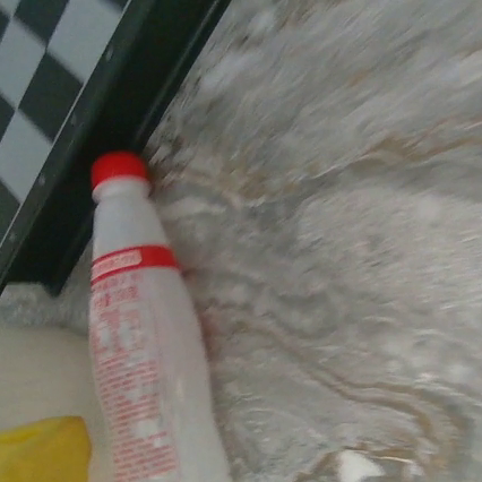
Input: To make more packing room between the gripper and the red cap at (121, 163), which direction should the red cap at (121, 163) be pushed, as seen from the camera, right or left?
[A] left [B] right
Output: [A]
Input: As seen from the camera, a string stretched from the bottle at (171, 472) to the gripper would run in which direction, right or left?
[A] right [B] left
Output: [A]
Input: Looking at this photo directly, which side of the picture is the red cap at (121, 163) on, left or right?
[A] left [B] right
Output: [A]
